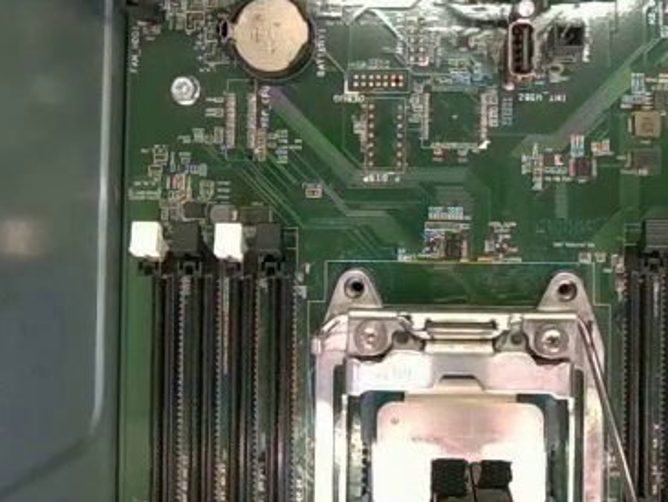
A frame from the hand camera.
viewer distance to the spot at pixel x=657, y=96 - 0.18m
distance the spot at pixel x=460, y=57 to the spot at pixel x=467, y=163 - 0.03m
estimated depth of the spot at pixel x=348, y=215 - 0.19m
